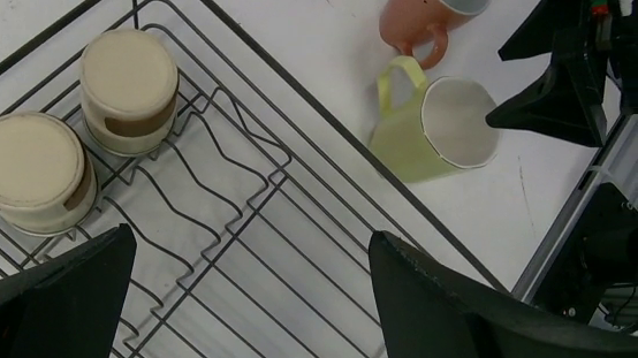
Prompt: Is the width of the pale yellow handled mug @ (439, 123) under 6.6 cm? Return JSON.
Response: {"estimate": false}

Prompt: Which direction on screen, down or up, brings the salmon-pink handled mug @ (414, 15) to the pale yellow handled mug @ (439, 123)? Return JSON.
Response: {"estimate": "down"}

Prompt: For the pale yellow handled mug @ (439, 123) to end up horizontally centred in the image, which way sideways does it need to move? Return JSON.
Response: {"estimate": "left"}

